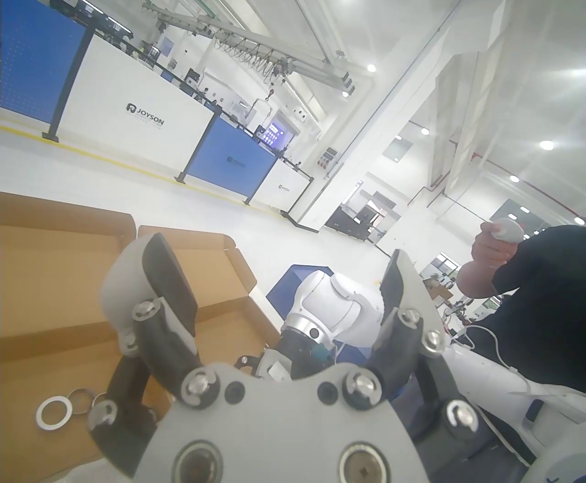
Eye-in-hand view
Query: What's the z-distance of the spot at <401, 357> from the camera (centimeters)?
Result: Around 7.0 cm.
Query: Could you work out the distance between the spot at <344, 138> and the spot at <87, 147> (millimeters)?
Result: approx 4174 mm
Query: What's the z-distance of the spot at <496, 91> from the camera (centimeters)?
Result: That's 446.2 cm.
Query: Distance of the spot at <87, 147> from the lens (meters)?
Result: Its depth is about 2.193 m.
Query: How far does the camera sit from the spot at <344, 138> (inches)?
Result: It's about 176.0 in away.
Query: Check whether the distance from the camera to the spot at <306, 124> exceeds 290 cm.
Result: Yes.
